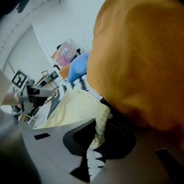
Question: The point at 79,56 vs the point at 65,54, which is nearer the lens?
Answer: point at 79,56

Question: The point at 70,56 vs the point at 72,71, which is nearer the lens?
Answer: point at 72,71

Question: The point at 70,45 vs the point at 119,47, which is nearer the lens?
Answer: point at 119,47

